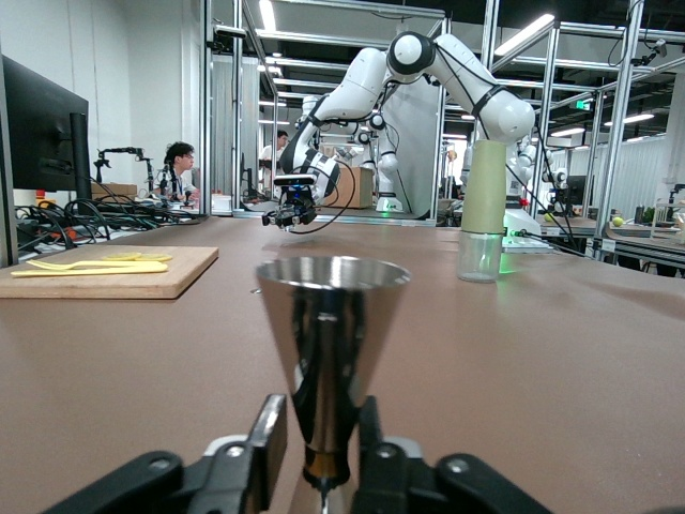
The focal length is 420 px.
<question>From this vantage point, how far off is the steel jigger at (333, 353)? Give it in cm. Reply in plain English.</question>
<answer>The depth is 11.2 cm.</answer>
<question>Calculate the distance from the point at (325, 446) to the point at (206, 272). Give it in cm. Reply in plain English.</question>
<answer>Close to 58.7 cm.</answer>
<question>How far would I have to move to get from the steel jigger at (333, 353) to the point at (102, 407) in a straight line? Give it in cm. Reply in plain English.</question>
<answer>Around 21.7 cm, point to point.</answer>
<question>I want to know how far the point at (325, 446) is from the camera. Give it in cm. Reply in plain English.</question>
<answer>I'd estimate 12.5 cm.</answer>
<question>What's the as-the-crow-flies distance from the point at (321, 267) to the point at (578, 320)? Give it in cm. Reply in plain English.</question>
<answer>Around 46.6 cm.</answer>
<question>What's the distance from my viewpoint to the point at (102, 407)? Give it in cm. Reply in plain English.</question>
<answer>It's 25.5 cm away.</answer>
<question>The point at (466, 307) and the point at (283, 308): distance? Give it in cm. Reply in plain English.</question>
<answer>Best guess: 45.4 cm.</answer>
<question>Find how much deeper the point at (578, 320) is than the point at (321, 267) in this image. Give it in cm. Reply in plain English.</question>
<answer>35.8 cm.</answer>
